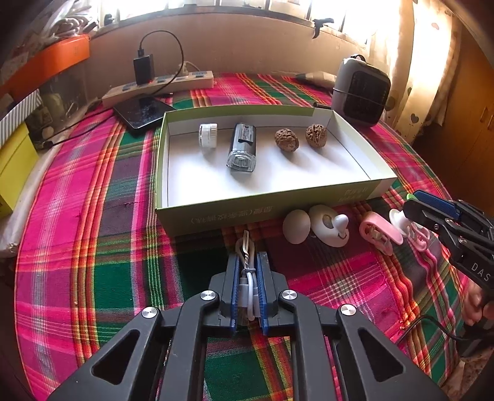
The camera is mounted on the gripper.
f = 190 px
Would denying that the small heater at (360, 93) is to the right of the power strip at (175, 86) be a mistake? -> yes
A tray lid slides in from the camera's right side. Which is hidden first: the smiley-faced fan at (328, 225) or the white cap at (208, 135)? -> the smiley-faced fan
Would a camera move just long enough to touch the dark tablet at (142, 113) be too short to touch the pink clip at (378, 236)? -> no
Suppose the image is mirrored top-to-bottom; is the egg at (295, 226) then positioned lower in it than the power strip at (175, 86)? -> no
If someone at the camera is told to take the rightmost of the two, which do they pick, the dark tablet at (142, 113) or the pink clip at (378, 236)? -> the pink clip
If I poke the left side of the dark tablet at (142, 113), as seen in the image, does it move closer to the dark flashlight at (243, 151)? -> yes
